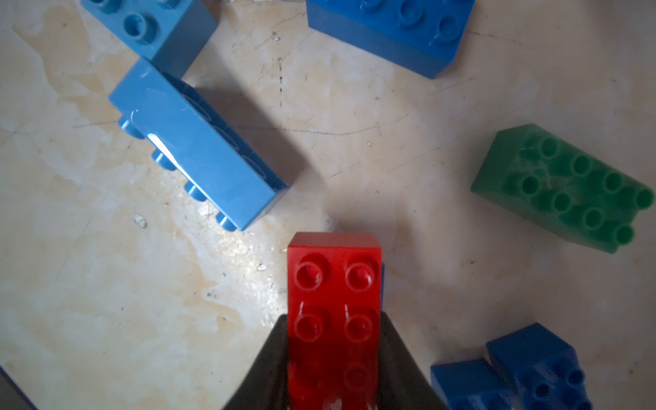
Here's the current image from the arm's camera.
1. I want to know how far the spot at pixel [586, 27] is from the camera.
11.3 cm or so.
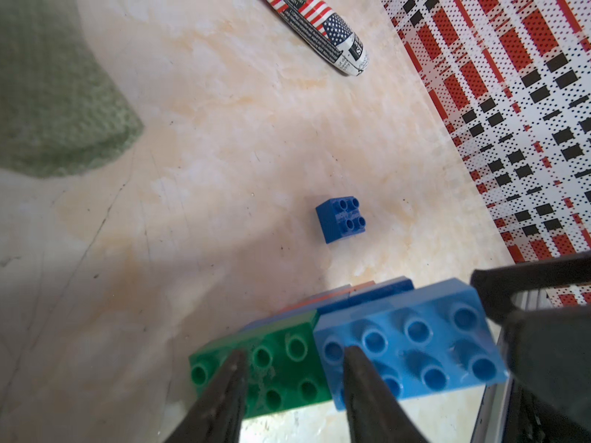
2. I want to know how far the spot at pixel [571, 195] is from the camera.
45.1 cm or so.
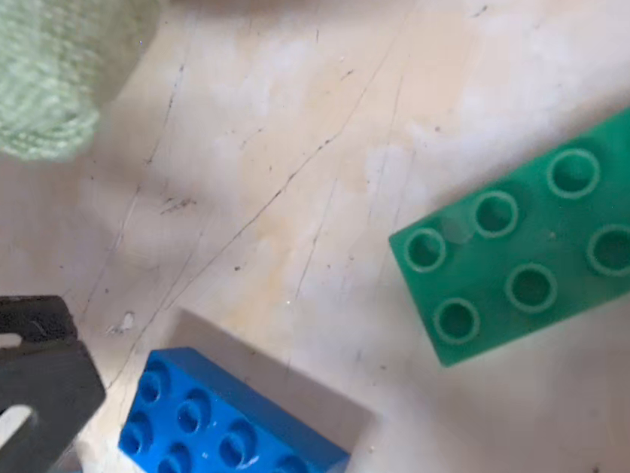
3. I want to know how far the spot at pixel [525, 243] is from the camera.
11.3 cm or so.
